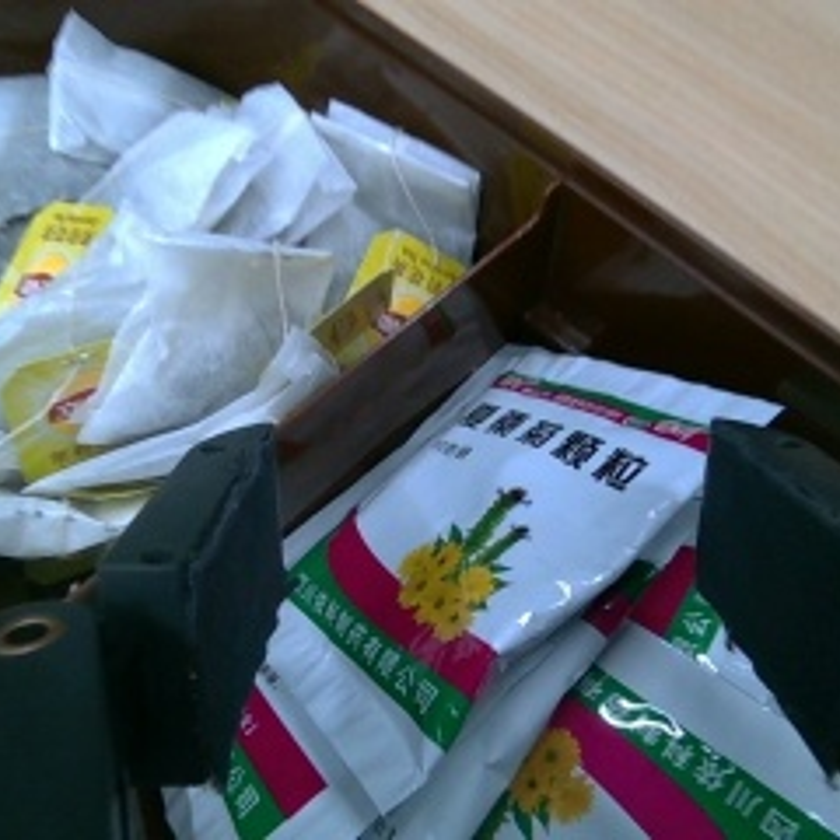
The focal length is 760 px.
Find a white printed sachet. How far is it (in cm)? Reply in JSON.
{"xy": [512, 516], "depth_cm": 12.4}
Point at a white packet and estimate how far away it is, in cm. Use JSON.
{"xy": [113, 89], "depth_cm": 17.7}
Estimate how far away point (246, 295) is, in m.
0.143
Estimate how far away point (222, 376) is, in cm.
14.4
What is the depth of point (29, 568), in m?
0.137
